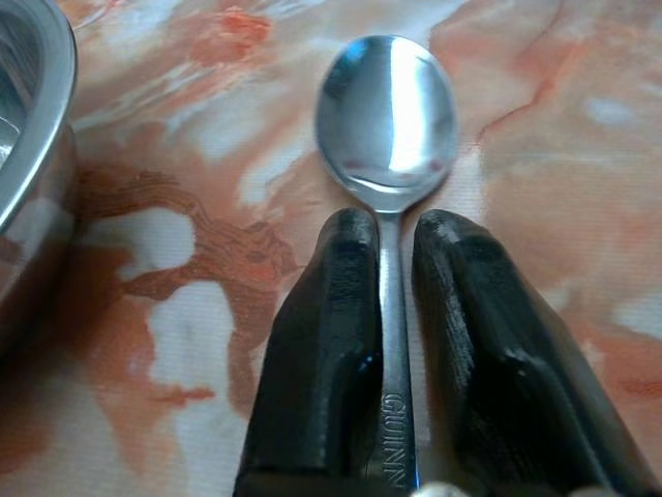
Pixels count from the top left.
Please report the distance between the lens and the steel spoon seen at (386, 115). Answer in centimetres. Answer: Maybe 12.9 centimetres.
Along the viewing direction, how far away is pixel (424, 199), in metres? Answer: Roughly 0.121 metres from the viewpoint.
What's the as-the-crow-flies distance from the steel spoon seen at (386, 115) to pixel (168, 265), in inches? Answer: Roughly 3.1 inches.
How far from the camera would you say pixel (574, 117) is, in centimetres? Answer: 12.4 centimetres or so.
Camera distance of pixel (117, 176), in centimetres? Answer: It's roughly 13.3 centimetres from the lens.
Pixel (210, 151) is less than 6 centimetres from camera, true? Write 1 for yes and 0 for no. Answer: 0
